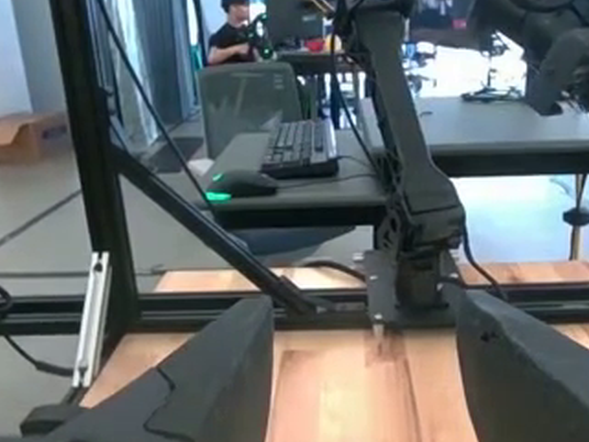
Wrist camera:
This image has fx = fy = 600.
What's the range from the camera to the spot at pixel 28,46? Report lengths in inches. roughly 215.5 in
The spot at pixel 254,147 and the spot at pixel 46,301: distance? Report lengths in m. roughly 0.607 m
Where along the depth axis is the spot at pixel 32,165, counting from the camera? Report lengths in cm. roughly 510.7 cm
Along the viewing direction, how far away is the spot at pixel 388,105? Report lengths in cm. roughly 67.6 cm
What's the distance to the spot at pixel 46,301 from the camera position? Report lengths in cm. roughly 77.8 cm
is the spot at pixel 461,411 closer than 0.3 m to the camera no
